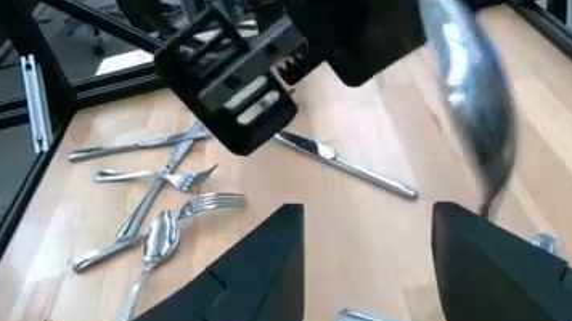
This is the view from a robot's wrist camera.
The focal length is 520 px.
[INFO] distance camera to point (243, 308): 6.5cm
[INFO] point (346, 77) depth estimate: 20.2cm
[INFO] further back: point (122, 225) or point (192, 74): point (122, 225)
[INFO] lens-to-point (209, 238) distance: 54.6cm
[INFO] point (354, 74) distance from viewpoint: 20.1cm
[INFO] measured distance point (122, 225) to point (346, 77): 45.8cm
